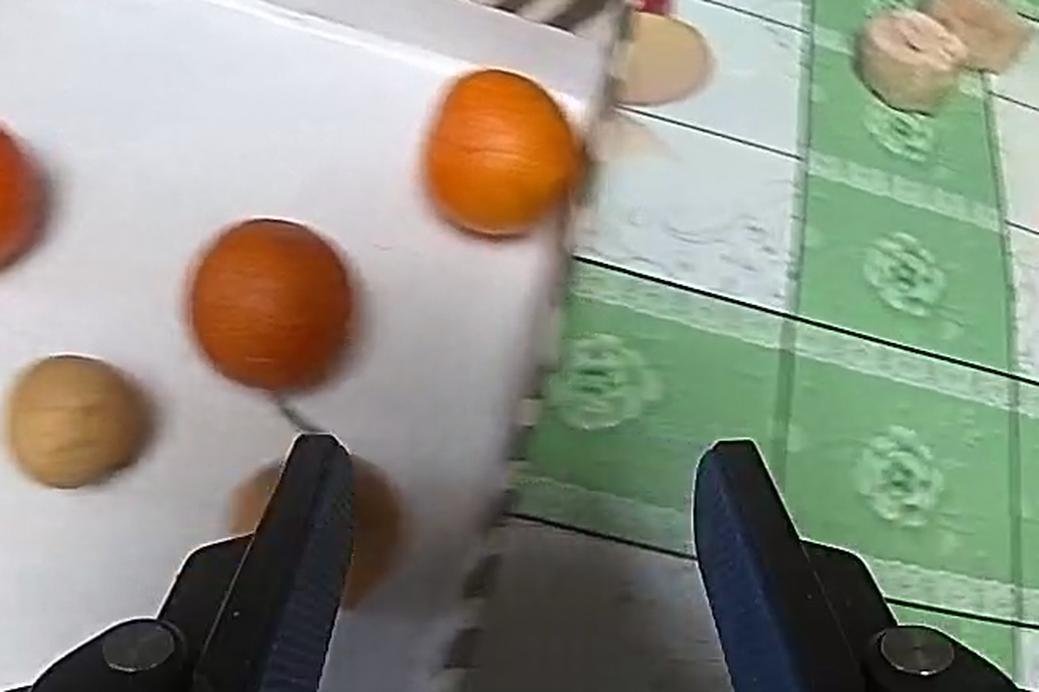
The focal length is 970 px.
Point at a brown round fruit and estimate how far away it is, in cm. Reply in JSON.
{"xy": [273, 297], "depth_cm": 15.9}
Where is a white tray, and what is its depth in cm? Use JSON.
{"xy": [133, 27], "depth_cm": 21.8}
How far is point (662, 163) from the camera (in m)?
0.23
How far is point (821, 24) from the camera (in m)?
0.27
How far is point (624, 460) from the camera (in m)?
0.18
